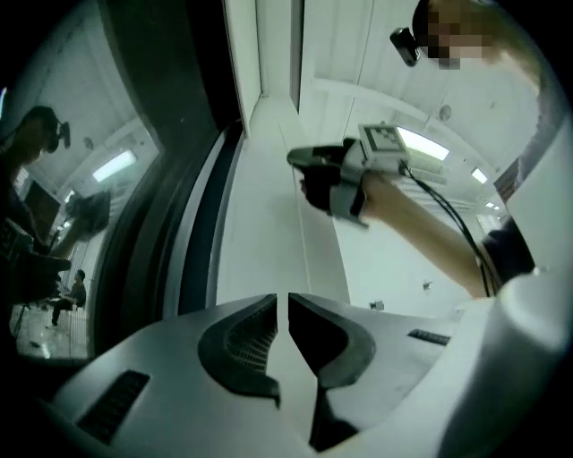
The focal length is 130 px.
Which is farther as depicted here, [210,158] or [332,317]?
[210,158]

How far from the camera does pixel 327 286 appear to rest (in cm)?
20.7

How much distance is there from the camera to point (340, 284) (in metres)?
0.207

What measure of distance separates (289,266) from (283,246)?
3.7 cm

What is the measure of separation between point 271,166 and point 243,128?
22.3cm

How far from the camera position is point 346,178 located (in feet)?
0.560

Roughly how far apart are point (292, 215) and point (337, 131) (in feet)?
5.366

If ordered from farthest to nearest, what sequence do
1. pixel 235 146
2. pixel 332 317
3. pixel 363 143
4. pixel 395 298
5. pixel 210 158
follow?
pixel 395 298, pixel 235 146, pixel 210 158, pixel 363 143, pixel 332 317

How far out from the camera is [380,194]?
17.4cm

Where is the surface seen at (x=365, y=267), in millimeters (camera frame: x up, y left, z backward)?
(-559, -1119, -1713)

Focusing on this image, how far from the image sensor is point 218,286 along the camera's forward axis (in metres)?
0.205

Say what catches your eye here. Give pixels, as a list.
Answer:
- thin strand (303, 241)

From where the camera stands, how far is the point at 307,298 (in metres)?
0.094

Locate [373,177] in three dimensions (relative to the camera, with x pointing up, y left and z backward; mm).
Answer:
(75, -128, -172)

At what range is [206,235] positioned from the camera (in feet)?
0.701

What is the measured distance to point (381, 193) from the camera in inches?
6.83

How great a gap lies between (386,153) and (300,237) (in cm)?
19.0

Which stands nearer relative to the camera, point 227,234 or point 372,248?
point 227,234
